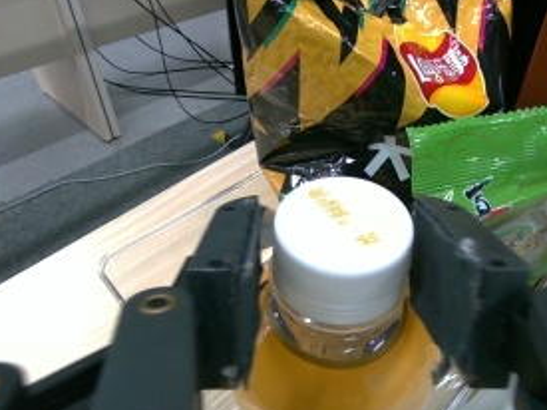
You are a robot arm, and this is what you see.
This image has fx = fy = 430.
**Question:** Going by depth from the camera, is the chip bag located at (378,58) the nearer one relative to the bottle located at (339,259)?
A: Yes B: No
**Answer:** B: No

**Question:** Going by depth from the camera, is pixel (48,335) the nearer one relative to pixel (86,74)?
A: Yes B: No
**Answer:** A: Yes

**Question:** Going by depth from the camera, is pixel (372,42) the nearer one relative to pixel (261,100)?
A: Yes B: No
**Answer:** A: Yes

